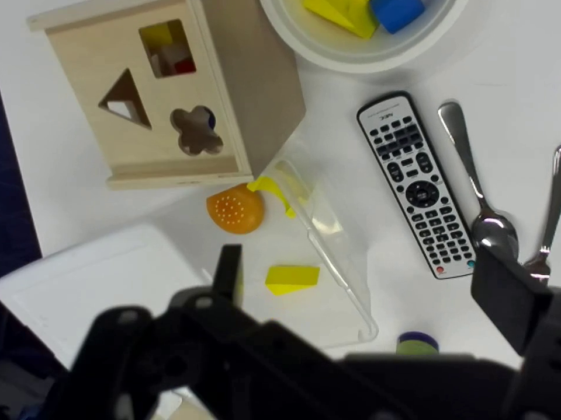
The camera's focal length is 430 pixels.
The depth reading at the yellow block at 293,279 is 53.1 cm.
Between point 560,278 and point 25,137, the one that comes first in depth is point 560,278.
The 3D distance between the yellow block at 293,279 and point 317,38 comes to 29.1 cm.
